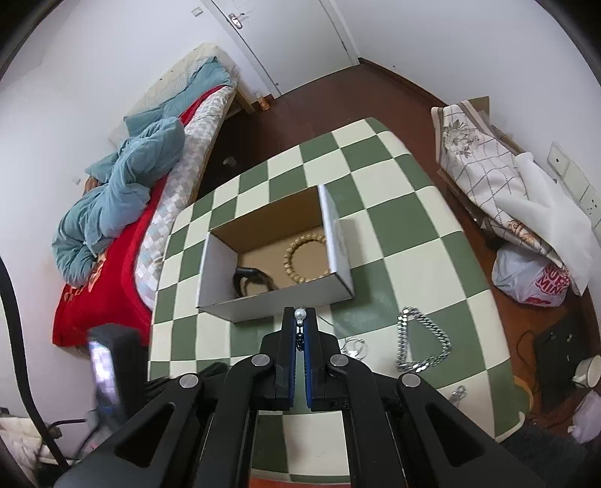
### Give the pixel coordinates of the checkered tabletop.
(413, 233)

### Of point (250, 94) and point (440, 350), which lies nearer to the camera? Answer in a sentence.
Looking at point (250, 94) and point (440, 350), what sits nearer the lens is point (440, 350).

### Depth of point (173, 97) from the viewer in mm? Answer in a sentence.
Point (173, 97) sits 1613 mm from the camera.

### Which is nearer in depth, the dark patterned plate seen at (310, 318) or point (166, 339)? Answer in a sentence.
I can't answer that: there isn't a dark patterned plate in the photo.

